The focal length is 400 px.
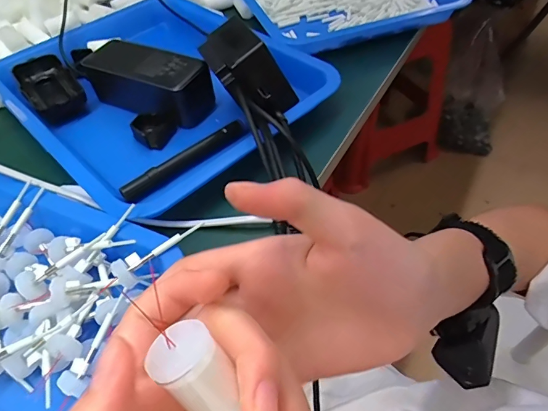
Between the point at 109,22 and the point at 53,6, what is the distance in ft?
0.249

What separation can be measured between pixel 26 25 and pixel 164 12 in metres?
0.172

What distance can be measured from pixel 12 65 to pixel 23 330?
33.0 centimetres

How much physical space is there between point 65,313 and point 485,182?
147.6 centimetres

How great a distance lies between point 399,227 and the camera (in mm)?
1364

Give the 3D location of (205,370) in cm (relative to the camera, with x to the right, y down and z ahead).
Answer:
(-2.1, 5.0, 12.3)

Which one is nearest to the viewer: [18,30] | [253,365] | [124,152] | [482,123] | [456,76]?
[253,365]

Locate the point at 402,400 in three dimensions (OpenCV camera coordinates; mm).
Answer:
(117, 178, 369)

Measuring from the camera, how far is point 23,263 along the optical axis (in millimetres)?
299

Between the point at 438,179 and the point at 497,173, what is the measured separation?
0.720 feet

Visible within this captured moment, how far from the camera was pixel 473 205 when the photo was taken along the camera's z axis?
1.352 metres

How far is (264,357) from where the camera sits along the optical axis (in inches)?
4.95

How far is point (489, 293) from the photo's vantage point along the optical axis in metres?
0.248

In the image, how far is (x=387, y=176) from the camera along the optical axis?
134.2 centimetres

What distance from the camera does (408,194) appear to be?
135.4 cm

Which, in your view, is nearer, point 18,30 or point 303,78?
point 303,78

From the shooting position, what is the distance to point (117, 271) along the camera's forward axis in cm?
26.4

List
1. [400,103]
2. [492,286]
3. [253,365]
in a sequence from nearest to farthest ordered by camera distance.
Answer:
[253,365]
[492,286]
[400,103]

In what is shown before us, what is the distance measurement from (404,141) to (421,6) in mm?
860

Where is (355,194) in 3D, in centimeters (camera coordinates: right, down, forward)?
(26.8, -3.7, 132.7)

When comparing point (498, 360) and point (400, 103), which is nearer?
point (498, 360)

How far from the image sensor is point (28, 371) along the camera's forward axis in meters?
0.251

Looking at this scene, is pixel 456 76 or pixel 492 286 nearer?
pixel 492 286
